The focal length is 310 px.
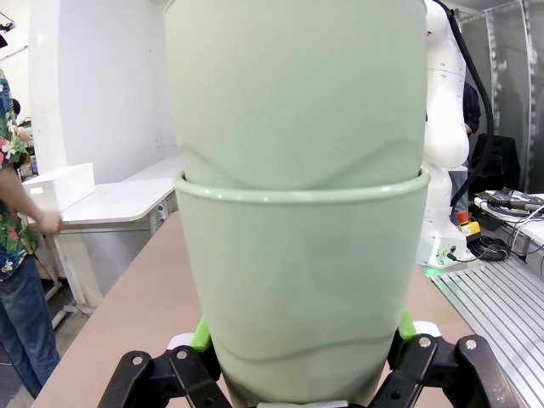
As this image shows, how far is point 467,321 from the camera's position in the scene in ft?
1.854

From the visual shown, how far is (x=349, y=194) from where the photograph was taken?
2.58 inches

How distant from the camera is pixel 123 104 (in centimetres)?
235.0

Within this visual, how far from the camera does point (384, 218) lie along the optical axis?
69mm

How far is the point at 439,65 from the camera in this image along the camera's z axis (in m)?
0.648

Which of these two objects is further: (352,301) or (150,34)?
(150,34)

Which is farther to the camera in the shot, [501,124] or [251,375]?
[501,124]

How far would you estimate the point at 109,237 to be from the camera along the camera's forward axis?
2110 millimetres

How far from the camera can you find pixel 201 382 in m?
0.081

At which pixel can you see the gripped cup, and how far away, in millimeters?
[306,290], 74 millimeters

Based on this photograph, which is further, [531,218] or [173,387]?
[531,218]

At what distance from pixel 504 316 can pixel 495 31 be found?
3.465m

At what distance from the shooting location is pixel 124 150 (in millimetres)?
2398

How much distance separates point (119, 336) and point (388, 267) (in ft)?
1.508

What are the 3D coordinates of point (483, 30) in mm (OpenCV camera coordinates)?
(2435, -2091, 2531)

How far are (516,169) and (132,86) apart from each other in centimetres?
378.9

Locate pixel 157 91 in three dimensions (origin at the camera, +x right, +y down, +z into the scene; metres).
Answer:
(-1.333, -1.364, 3.190)

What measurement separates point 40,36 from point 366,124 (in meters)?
2.166
